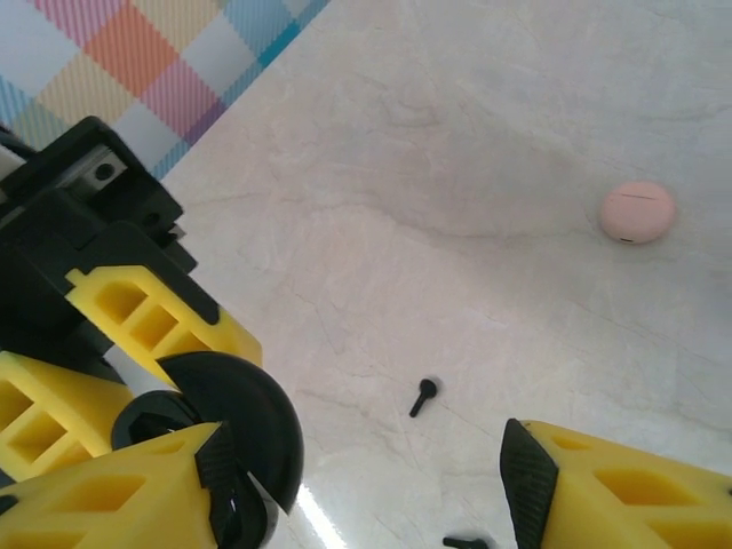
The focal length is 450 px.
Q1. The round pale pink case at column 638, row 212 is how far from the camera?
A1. 33.6 cm

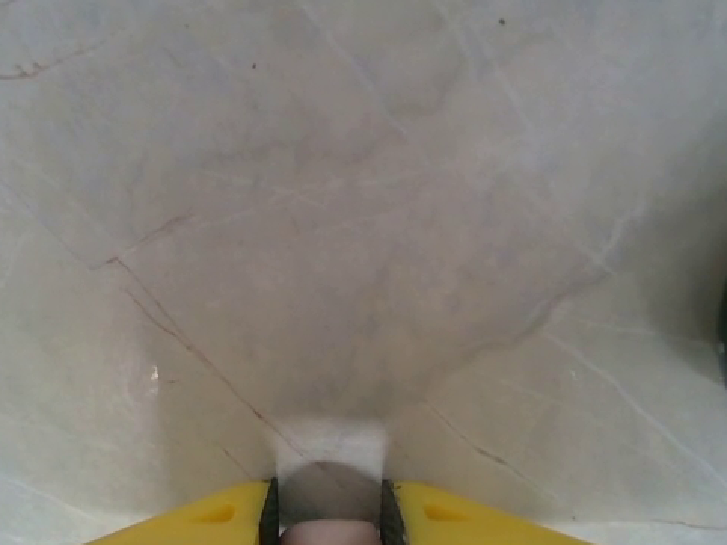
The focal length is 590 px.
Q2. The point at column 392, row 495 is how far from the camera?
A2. 8.1 cm

